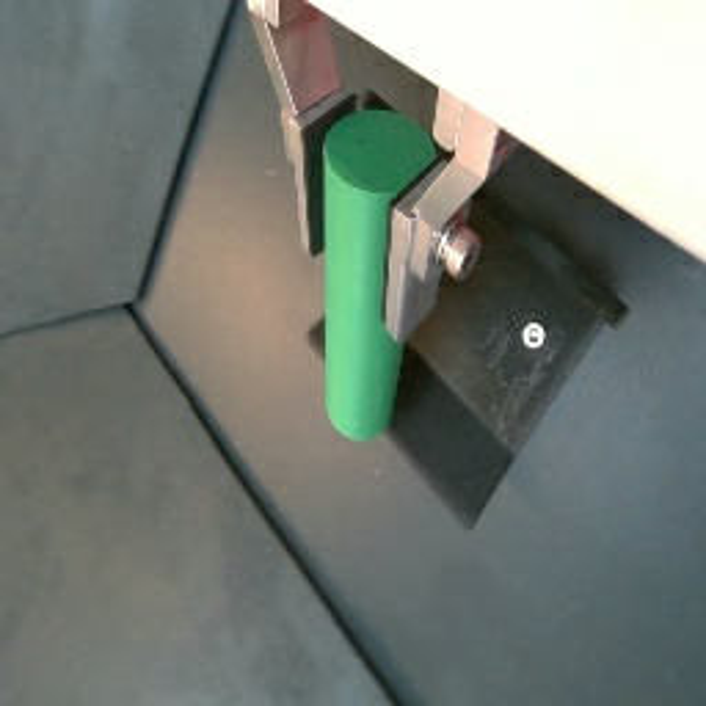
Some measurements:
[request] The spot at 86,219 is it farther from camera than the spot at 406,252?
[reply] yes
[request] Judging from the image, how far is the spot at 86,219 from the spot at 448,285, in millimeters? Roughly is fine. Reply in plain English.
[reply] About 291 mm, straight-line.
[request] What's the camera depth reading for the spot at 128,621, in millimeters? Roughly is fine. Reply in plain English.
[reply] Approximately 293 mm.
